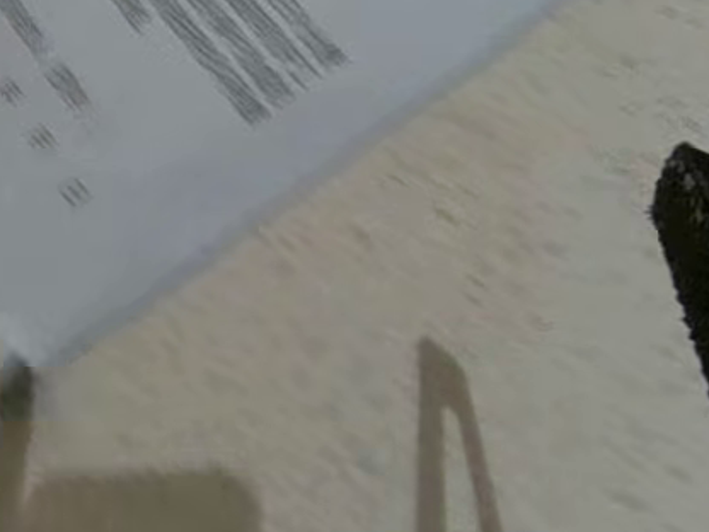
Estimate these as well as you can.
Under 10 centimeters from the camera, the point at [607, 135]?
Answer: no
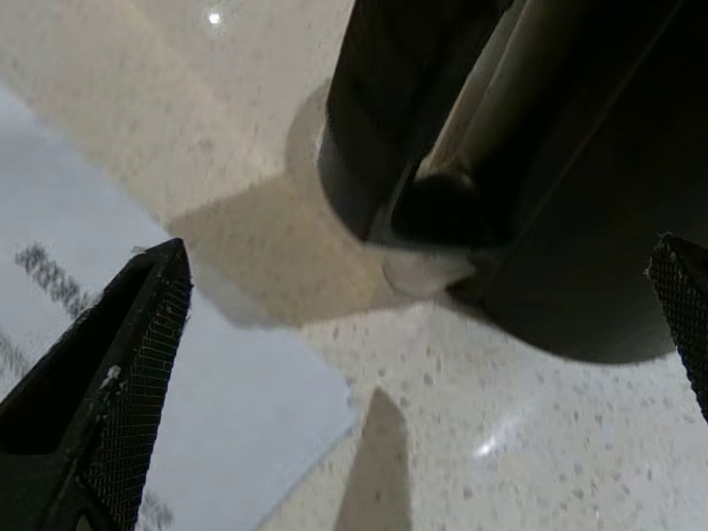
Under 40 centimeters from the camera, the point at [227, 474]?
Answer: yes
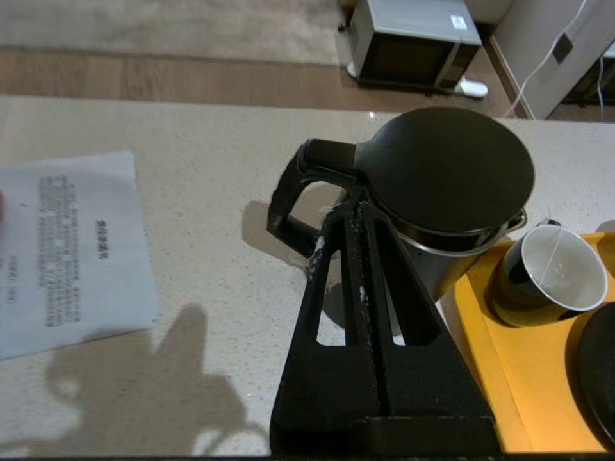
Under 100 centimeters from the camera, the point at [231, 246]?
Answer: yes
